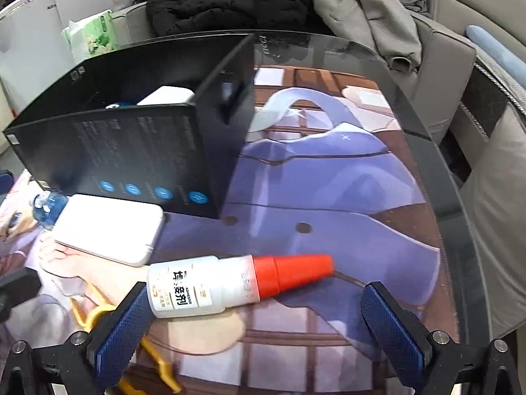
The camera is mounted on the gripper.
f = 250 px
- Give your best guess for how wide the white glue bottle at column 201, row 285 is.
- 2.1 centimetres
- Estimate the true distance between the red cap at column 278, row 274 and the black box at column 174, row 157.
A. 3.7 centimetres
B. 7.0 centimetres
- B.
